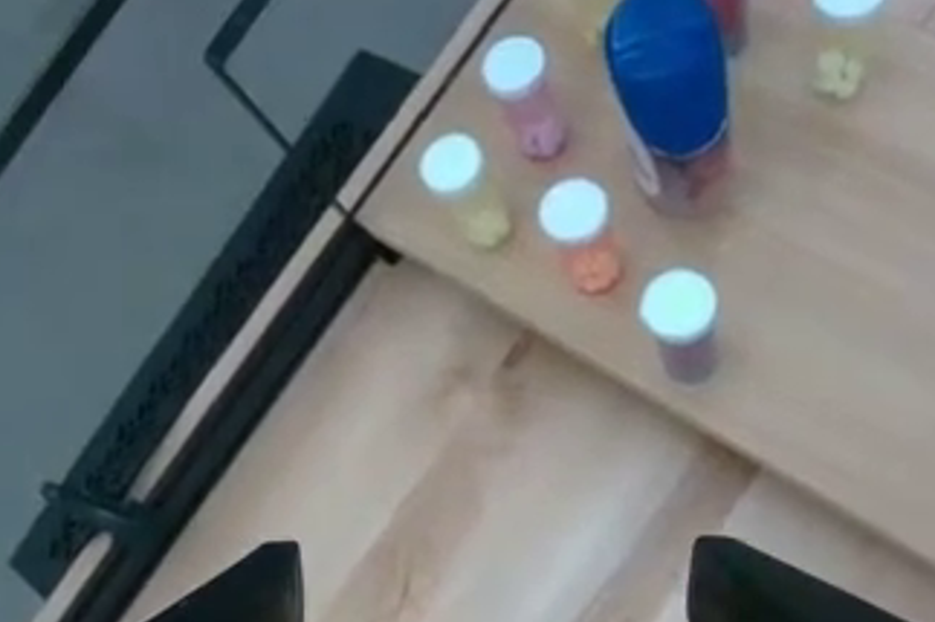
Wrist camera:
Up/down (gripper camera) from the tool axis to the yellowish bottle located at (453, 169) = up
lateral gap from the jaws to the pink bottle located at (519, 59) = 3 centimeters right
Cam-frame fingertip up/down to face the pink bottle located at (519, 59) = up
